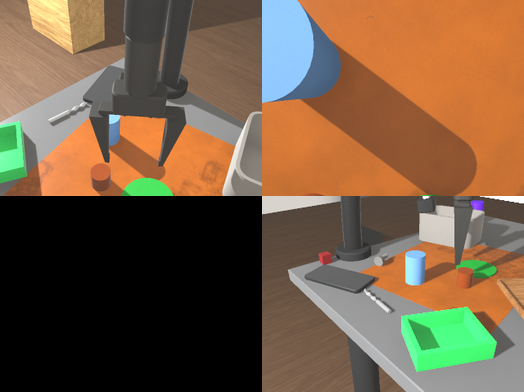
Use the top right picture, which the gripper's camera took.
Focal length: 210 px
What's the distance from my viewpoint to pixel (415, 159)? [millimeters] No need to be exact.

136 mm.

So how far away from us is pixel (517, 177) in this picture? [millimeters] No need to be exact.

143 mm.

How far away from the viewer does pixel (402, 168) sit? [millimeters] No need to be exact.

135 mm.

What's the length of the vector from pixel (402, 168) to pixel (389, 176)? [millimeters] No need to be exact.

10 mm.

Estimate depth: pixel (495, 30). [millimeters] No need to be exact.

138 mm.

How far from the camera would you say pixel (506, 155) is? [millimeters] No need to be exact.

142 mm.

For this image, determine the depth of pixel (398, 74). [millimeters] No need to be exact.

133 mm.

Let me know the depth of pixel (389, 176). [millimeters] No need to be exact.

135 mm.

